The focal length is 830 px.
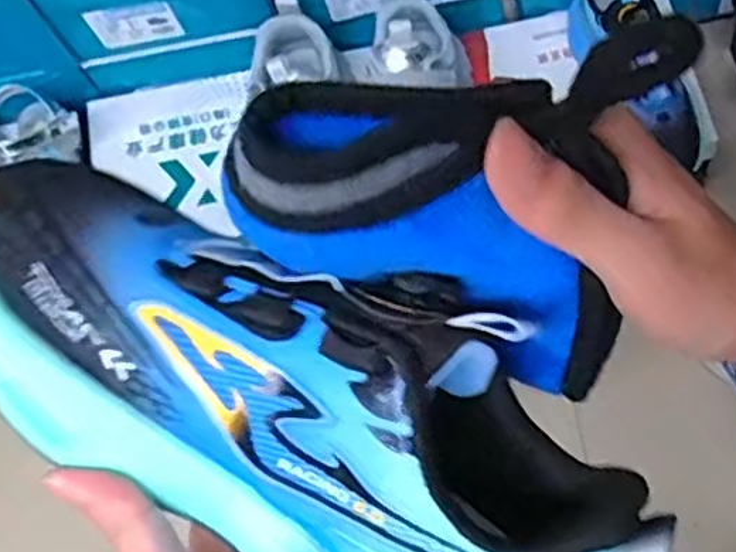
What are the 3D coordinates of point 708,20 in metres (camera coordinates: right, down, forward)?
(0.433, -0.328, 1.030)

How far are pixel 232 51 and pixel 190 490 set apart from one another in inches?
30.55

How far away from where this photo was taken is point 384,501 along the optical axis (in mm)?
253

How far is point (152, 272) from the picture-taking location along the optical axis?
0.938 feet

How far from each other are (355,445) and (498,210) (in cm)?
8.2

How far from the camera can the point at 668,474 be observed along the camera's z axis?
86.8 centimetres

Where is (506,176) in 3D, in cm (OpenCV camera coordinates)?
(3.7, -2.6, 22.2)

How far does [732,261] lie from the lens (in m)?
0.249

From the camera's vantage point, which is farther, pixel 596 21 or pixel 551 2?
pixel 551 2

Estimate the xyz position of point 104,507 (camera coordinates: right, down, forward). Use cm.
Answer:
(-8.3, 7.7, 29.4)

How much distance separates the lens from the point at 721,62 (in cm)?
103.2

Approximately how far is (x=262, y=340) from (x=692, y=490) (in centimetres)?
74.1

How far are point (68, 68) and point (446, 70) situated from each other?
1.358 ft

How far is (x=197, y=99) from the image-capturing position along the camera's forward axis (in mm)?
1037

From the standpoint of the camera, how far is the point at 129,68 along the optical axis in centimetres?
102.6

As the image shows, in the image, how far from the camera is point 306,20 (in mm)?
905

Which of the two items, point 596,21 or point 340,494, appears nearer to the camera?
point 340,494

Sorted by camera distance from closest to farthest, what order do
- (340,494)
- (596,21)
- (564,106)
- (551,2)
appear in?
(564,106), (340,494), (596,21), (551,2)

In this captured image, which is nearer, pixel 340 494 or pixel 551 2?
pixel 340 494

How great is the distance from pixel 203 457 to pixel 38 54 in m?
0.815

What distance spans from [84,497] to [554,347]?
16.4cm

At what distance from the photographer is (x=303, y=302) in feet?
0.876

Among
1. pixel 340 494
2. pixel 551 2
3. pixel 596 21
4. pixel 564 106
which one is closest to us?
pixel 564 106
